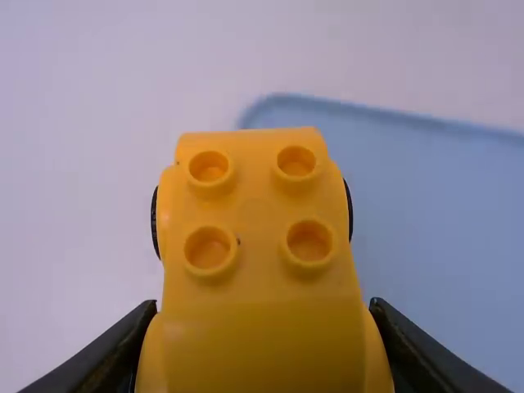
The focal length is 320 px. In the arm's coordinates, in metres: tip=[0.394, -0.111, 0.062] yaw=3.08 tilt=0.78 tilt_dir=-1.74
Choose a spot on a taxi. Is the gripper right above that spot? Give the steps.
Taxi: pixel (258, 262)
Going straight down, the gripper lands at: (265, 318)
Offset right in the picture ≈ -0.005 m
Offset up in the picture ≈ 0.013 m
Picture right, in the arm's axes = (cos(yaw), sin(yaw)) = (cos(3.08), sin(3.08)) = (-0.998, 0.062)
Picture up, in the arm's axes = (-sin(yaw), cos(yaw)) = (-0.062, -0.998)
Move = offset right · picture right + offset up · picture up = -0.005 · (-0.998, 0.062) + 0.013 · (-0.062, -0.998) = (0.004, -0.013) m
Goal = tip + move = (0.394, -0.111) + (0.004, -0.013) = (0.398, -0.124) m
Distance to move = √(0.004² + (-0.013)²) = 0.014 m
Lined up (within 0.02 m)? 0.014 < 0.02, so yes
